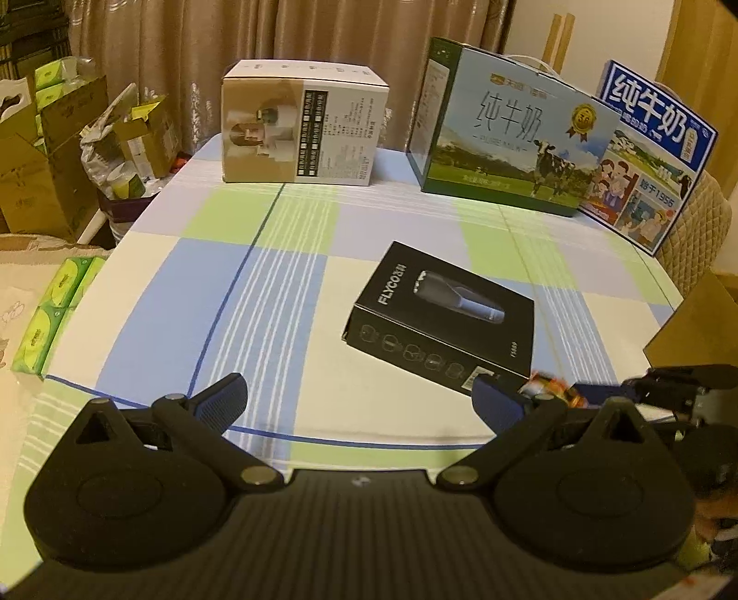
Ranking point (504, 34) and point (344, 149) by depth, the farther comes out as point (504, 34).
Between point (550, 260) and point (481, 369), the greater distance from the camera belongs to point (550, 260).
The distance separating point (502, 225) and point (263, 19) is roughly 1112 mm.
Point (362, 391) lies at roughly 226 mm from the camera.
